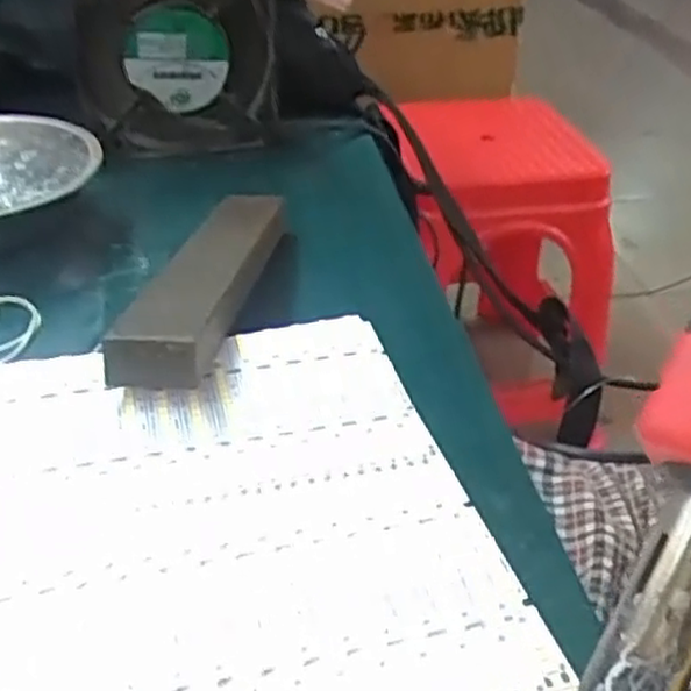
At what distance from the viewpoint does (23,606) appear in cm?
23.4

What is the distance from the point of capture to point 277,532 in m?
0.258

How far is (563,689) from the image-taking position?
0.222 m

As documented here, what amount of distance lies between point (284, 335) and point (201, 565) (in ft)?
0.366

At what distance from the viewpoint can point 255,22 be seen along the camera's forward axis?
0.525 meters

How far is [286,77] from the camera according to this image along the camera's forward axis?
543mm

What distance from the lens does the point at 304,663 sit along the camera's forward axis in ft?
0.734

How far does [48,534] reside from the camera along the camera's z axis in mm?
254

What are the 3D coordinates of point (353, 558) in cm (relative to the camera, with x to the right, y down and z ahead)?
(0.2, 6.1, 25.2)

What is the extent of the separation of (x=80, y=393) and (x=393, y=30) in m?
1.401

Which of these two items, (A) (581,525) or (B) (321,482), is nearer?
(B) (321,482)

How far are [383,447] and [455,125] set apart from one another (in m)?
1.013

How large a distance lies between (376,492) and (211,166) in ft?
1.019

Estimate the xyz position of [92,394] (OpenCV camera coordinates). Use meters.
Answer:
(-0.088, 0.017, 0.304)

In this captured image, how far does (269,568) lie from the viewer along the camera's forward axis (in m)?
0.248

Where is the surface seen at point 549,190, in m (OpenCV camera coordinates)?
(0.263, -0.200, 1.121)

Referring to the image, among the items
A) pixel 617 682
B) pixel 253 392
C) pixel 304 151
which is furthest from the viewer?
pixel 304 151

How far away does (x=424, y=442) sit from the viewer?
0.957 ft

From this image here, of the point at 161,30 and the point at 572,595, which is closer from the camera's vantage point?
the point at 572,595

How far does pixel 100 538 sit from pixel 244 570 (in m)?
0.044

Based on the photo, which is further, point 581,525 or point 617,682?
point 581,525

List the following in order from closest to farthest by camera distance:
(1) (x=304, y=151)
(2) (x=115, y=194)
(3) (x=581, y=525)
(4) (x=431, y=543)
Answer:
(4) (x=431, y=543) → (3) (x=581, y=525) → (2) (x=115, y=194) → (1) (x=304, y=151)

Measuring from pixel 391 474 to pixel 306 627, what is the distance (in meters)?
0.063
